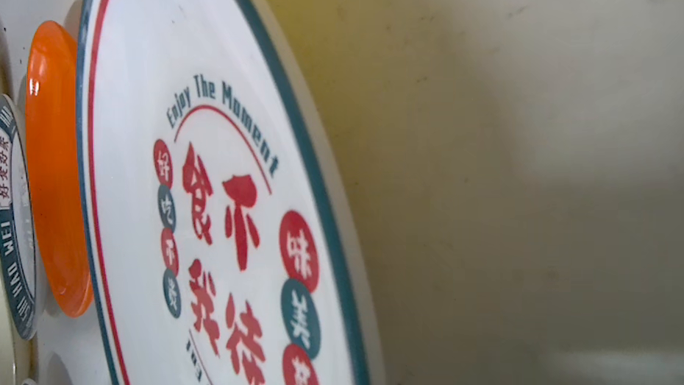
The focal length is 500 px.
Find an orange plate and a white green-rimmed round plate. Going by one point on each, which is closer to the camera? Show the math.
Orange plate: pixel (66, 235), depth ~ 30.0 cm
White green-rimmed round plate: pixel (232, 299), depth ~ 15.6 cm
Depths: 15.6 < 30.0
Closer to the camera: white green-rimmed round plate
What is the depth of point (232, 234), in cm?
15.2
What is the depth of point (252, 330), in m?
0.148
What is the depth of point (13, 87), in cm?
45.2
